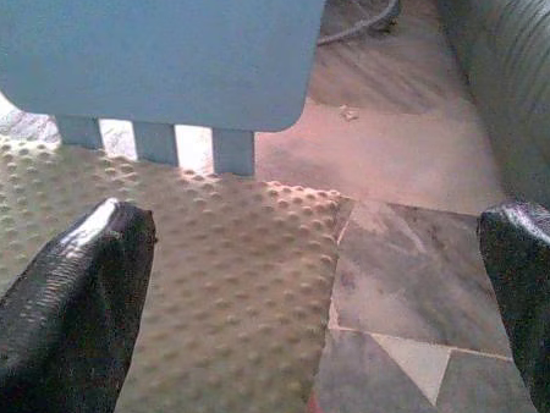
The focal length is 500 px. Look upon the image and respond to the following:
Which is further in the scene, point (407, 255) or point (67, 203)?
point (407, 255)

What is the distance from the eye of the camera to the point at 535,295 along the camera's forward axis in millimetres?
82

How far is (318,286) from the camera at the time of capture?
0.464 meters

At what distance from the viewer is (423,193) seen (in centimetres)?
106.5

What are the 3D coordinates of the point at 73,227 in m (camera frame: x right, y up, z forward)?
(-0.033, -0.004, 0.083)

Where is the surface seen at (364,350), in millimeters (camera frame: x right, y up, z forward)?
(154, -244, 850)

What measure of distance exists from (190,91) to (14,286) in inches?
17.91

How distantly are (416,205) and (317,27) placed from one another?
673 millimetres

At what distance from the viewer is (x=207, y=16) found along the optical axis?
45.4 centimetres

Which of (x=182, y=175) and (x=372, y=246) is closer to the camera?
(x=182, y=175)

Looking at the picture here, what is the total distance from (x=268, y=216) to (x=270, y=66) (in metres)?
0.149

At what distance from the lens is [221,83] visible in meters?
0.492

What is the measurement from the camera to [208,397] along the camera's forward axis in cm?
40.9

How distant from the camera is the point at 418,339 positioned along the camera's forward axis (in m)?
0.862

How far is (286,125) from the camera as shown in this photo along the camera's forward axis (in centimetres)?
50.8

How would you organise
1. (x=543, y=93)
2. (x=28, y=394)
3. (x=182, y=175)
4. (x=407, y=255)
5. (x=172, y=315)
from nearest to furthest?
(x=28, y=394) < (x=172, y=315) < (x=182, y=175) < (x=543, y=93) < (x=407, y=255)

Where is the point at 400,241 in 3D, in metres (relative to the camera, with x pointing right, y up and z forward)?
(0.250, -0.069, 0.984)

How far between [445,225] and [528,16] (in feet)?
1.362

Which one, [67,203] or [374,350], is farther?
[374,350]

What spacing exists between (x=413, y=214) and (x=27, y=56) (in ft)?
2.528

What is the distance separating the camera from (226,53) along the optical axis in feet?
1.550

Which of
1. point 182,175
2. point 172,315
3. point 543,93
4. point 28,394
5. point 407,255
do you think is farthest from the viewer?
point 407,255

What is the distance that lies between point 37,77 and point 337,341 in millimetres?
618
